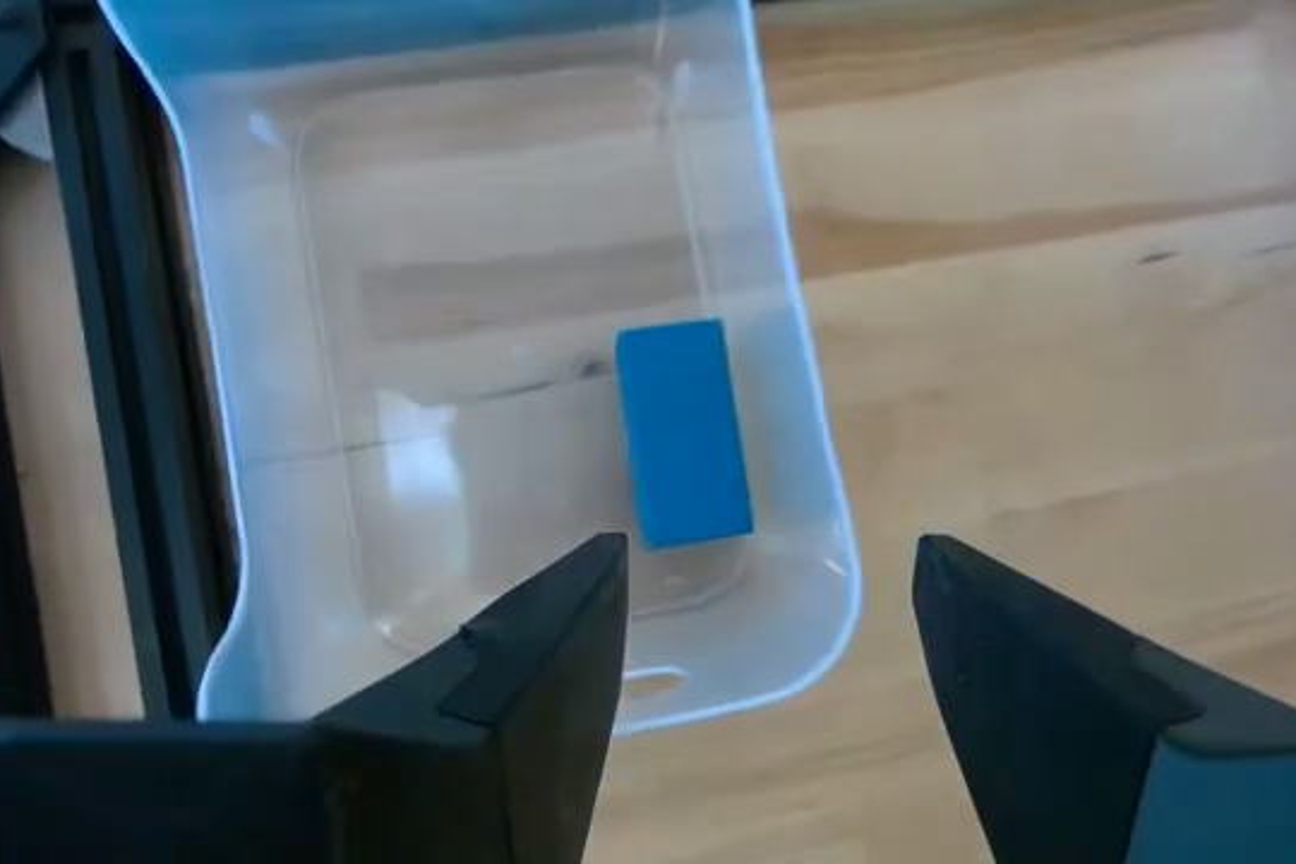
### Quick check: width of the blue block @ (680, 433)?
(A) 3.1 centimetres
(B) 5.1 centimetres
A

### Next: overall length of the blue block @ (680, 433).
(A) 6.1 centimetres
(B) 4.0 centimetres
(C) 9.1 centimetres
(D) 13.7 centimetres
A

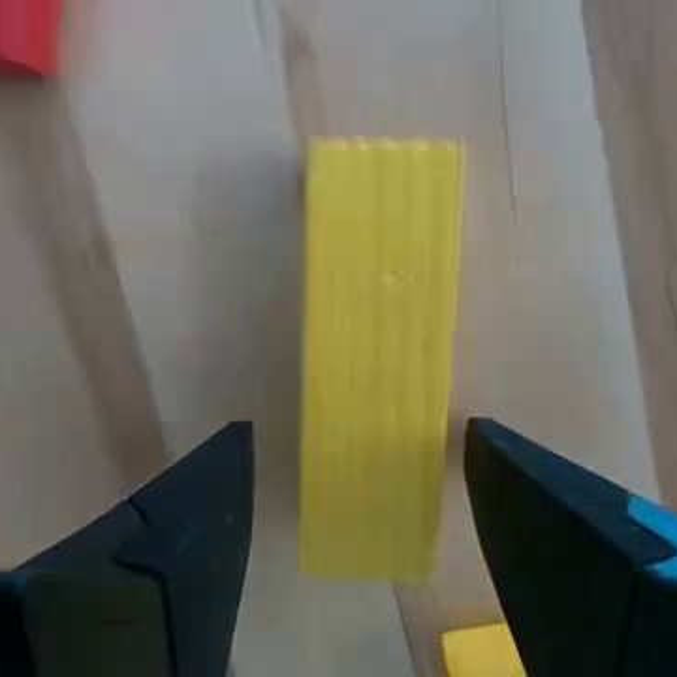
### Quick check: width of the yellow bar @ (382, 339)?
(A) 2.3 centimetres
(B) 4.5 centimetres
A

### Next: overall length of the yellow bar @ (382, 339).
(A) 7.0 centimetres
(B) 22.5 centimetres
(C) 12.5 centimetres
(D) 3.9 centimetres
A

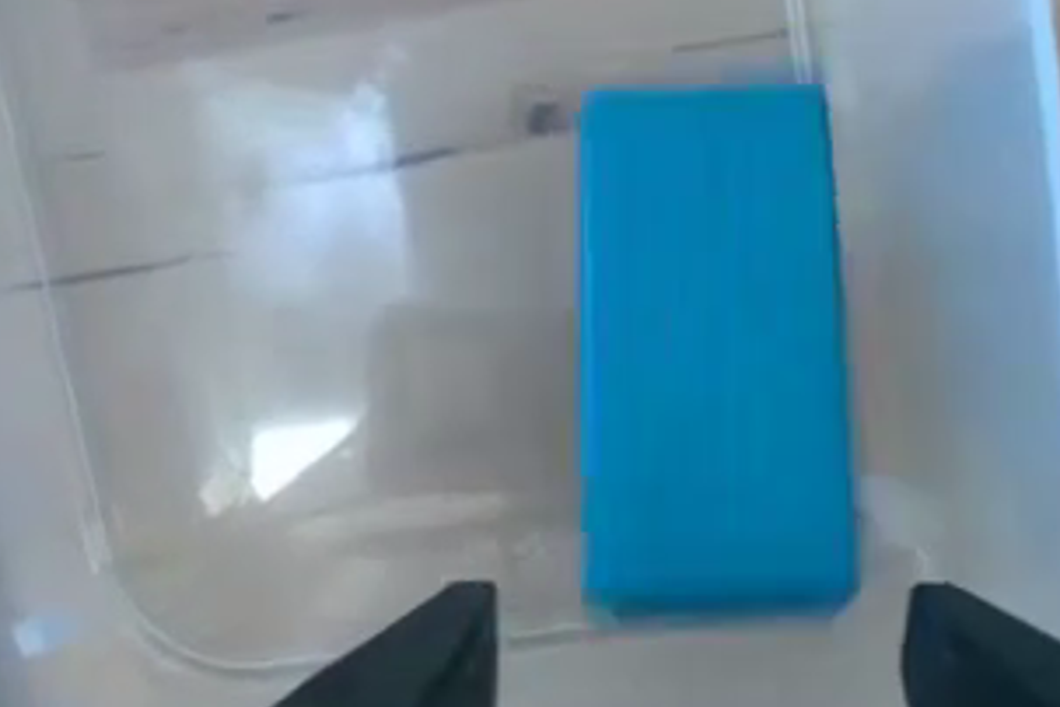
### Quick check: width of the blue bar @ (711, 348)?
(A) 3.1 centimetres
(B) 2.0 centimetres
A

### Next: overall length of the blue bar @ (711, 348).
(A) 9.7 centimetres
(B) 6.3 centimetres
B

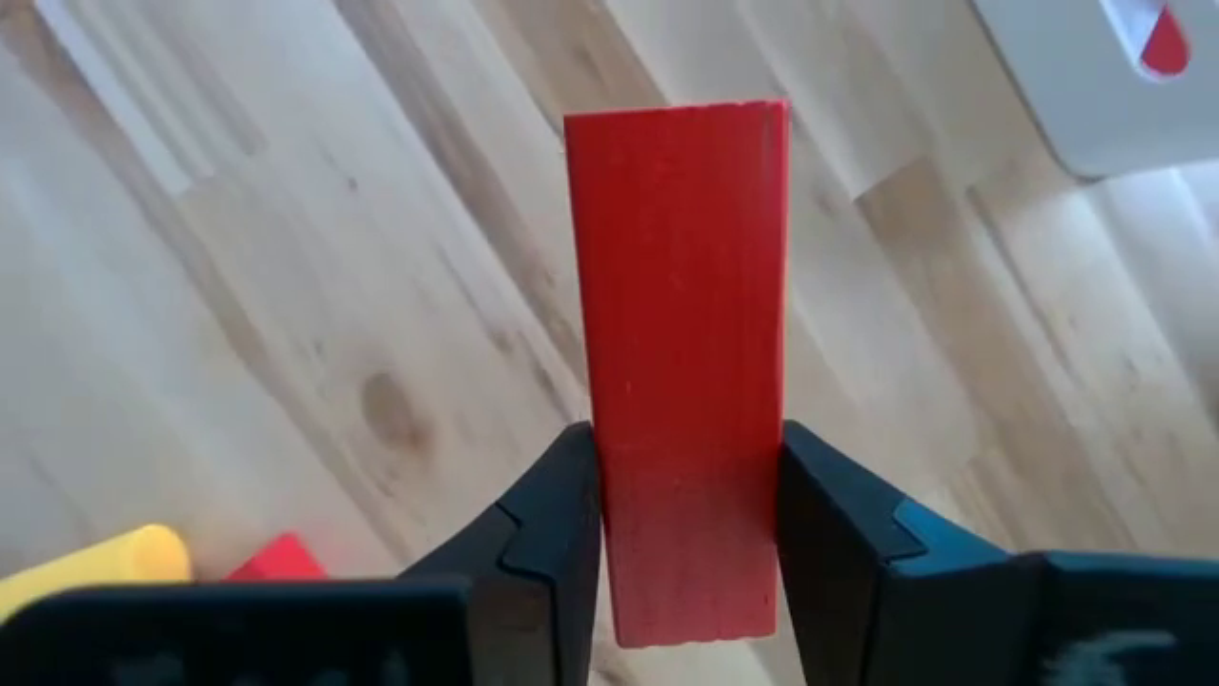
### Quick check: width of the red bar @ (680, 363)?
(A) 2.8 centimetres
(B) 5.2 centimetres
A

